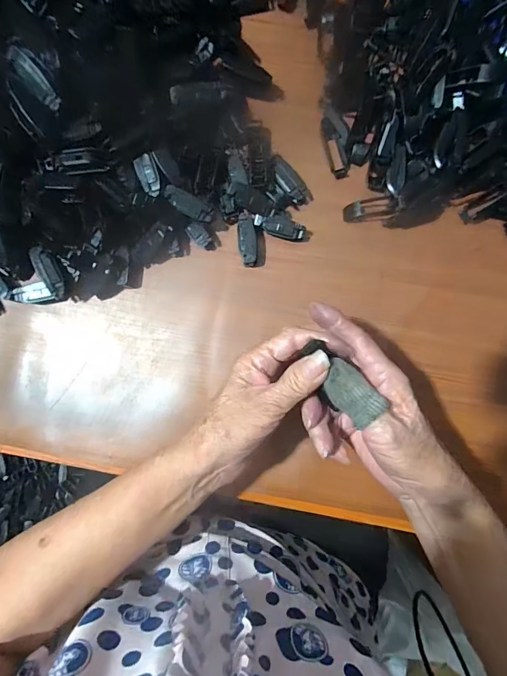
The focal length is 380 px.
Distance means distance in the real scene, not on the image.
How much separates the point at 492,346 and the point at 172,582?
37.1 cm

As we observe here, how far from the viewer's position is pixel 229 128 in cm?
35.7

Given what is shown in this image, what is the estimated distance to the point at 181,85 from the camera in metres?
0.335

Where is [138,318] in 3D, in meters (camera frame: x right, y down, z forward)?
(-0.114, -0.019, 0.370)

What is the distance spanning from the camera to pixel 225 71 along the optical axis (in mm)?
353

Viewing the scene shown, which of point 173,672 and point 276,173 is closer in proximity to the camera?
point 173,672

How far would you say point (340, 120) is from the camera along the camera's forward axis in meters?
0.368

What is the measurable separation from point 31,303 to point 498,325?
1.503 ft

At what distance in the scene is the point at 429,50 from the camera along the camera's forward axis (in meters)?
0.342

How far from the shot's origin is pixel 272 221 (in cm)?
36.0

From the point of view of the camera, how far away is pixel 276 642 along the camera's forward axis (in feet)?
0.885

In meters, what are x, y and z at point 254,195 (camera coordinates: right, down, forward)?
(0.001, -0.132, 0.347)

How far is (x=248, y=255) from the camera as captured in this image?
14.10 inches

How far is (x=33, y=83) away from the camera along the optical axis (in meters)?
0.285

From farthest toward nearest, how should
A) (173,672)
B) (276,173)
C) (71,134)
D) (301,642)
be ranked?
(276,173)
(71,134)
(301,642)
(173,672)

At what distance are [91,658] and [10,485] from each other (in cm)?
64.4

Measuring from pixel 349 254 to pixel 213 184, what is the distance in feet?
0.480

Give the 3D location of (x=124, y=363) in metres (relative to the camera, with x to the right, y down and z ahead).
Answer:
(-0.128, 0.025, 0.369)

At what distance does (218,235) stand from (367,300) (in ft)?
0.525

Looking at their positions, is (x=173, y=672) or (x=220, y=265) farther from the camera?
(x=220, y=265)

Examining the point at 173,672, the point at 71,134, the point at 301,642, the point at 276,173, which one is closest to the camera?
the point at 173,672

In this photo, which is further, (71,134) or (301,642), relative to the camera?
(71,134)

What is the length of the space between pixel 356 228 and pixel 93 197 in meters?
0.243
